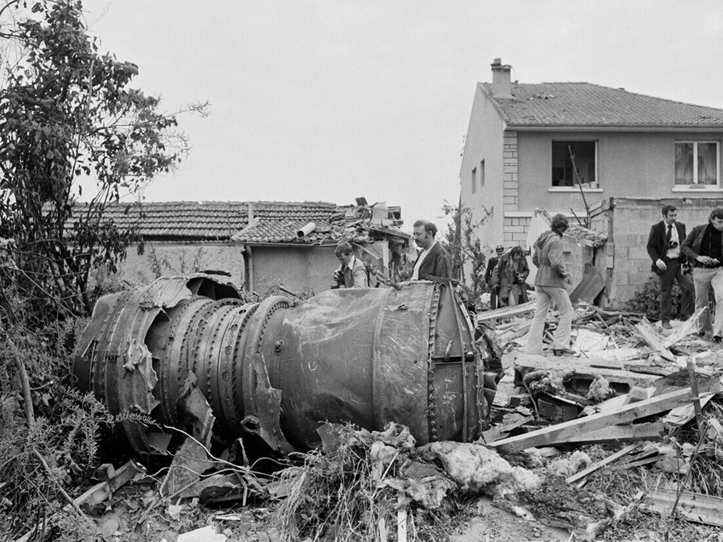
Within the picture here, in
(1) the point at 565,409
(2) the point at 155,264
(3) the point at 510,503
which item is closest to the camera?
(3) the point at 510,503

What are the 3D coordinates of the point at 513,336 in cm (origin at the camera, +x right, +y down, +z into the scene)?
(235, 102, 1072)

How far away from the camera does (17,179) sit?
222 inches

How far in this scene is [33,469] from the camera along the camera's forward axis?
3.86 m

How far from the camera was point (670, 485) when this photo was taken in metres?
4.24

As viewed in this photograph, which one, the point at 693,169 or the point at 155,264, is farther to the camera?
the point at 693,169

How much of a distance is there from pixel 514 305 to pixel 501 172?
802cm

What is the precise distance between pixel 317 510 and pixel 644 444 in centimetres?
231

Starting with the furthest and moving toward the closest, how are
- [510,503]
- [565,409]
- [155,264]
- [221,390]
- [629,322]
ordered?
[155,264] > [629,322] > [565,409] > [221,390] > [510,503]

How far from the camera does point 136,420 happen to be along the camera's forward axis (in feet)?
15.5

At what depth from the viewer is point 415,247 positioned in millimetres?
19094

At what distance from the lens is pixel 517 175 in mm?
20877

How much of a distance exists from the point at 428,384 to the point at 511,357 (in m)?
4.27

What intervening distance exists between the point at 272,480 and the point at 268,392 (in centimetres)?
67

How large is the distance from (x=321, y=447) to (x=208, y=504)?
84 centimetres

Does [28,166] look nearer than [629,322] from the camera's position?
Yes

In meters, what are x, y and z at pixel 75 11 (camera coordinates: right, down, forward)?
(-2.39, -2.17, 5.87)

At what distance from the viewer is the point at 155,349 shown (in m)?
5.01

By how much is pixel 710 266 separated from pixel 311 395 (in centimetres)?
707

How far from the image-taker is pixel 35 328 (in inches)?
214

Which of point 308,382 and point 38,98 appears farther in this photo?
point 38,98

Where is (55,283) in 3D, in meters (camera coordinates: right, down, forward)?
(-2.56, 0.10, 5.88)

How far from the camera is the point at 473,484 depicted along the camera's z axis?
3.99 metres
